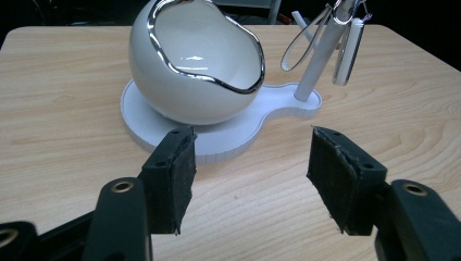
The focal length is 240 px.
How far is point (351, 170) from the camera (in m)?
0.075
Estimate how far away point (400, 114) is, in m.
0.358
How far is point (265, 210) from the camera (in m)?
0.219
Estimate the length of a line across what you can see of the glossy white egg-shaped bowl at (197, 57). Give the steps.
Actual size ≈ 13.3 cm
Edge pixels: (129, 62), (263, 62)
Apparent size = 263 − 129 = 134 px
